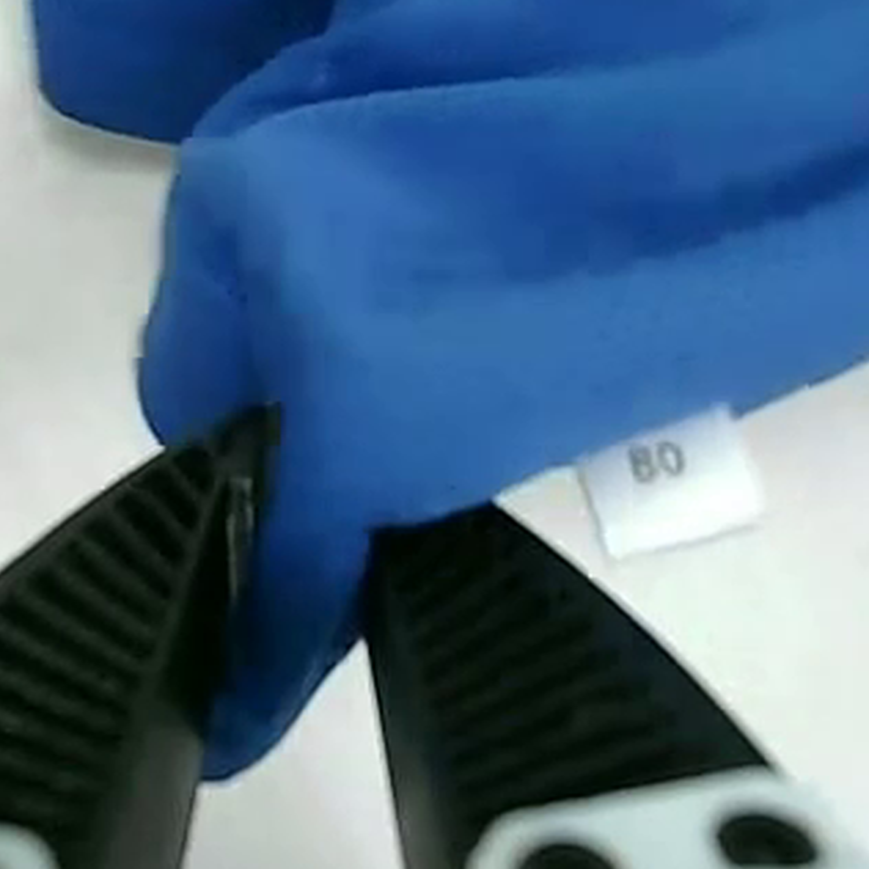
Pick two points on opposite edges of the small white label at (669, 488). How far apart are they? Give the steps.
Actual span ≈ 2.6 cm
Endpoints: (593, 516), (751, 459)
Span in the image = sqrt((751 - 593)^2 + (516 - 459)^2) = 168 px
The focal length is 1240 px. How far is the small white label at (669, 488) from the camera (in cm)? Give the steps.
Depth = focal length * actual span / span in the image = 1240 * 2.6 / 168 = 19.2 cm
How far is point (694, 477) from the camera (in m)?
0.192
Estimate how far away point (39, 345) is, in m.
0.207
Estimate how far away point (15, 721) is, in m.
0.087
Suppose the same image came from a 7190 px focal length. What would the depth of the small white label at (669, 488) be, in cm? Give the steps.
Depth = focal length * actual span / span in the image = 7190 * 2.6 / 168 = 111.3 cm
